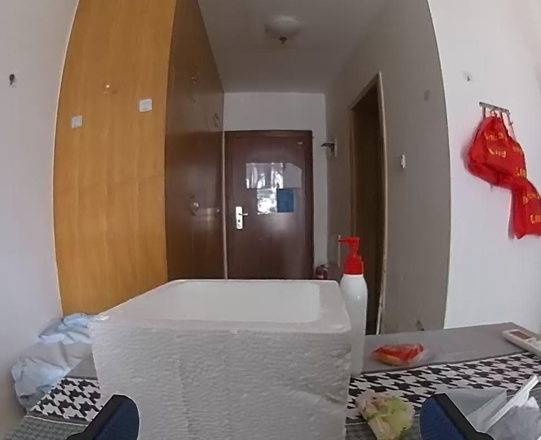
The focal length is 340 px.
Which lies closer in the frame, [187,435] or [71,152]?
[187,435]

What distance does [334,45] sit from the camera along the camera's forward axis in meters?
2.788

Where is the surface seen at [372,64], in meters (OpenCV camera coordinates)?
(0.747, -1.226, 2.348)

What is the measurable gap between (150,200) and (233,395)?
54.05 inches

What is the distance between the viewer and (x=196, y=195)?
2253mm

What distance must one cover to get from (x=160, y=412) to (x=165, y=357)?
4.3cm

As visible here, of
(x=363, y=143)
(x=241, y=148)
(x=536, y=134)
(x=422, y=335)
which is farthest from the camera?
(x=241, y=148)

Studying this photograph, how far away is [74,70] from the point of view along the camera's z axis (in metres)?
1.427

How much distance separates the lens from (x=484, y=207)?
139.9 centimetres

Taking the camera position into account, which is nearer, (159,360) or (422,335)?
(159,360)

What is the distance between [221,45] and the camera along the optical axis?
109.80 inches

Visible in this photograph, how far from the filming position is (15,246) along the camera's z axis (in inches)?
43.81

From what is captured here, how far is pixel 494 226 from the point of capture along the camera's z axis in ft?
4.596

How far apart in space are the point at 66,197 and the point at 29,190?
220 millimetres

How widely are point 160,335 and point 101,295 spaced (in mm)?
1465

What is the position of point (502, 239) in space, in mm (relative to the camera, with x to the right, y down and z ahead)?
(1134, 32, 1402)

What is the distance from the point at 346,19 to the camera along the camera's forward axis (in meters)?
2.330

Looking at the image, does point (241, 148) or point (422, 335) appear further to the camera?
point (241, 148)

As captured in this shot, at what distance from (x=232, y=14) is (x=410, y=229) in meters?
2.020

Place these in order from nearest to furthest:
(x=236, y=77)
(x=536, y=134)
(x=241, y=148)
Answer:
(x=536, y=134) < (x=236, y=77) < (x=241, y=148)

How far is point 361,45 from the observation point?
8.381 ft

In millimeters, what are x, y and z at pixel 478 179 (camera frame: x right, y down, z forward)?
(970, -240, 1399)

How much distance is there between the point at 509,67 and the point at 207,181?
2.331 meters
